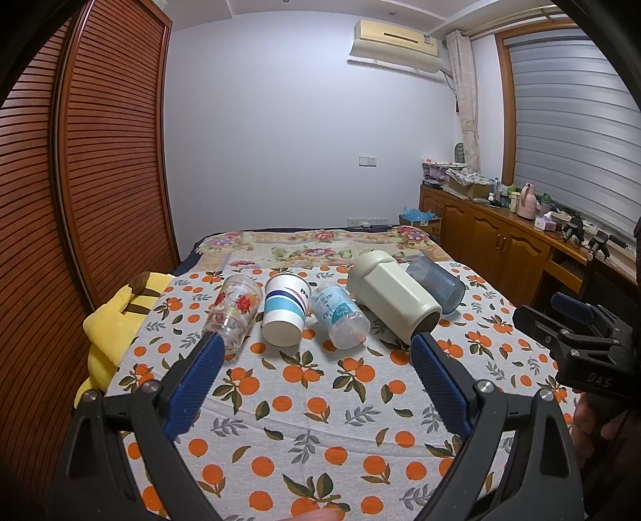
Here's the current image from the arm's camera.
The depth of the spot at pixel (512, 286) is 122.1 cm.
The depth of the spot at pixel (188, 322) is 34.2 cm.
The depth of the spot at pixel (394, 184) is 226.3 cm.
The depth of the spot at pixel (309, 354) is 30.3 cm.
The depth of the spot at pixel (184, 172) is 190.8 cm.
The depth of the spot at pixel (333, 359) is 29.5 cm.
